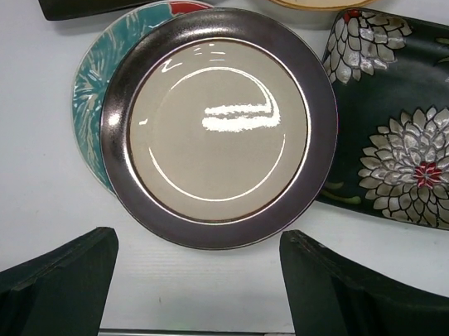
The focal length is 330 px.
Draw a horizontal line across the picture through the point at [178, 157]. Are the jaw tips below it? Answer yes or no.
Yes.
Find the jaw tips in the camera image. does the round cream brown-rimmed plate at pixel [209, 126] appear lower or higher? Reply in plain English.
The round cream brown-rimmed plate at pixel [209, 126] is higher in the camera image.
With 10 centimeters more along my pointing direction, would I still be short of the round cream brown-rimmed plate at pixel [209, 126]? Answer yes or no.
yes
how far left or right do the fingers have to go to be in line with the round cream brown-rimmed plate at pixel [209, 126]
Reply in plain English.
Probably 0.5 centimeters right.
